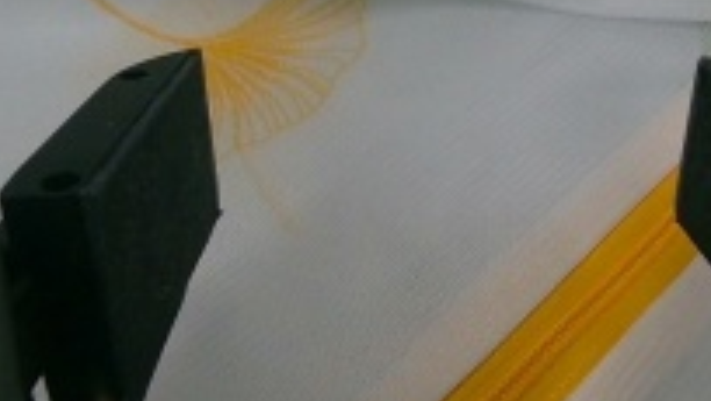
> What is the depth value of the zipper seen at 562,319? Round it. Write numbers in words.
twelve centimetres
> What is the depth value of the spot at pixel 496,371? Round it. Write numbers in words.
twelve centimetres
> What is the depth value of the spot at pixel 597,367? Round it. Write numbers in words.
twelve centimetres
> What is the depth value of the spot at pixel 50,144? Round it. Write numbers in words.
eight centimetres
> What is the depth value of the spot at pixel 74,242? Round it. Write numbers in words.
seven centimetres
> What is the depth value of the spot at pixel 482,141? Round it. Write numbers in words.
thirteen centimetres
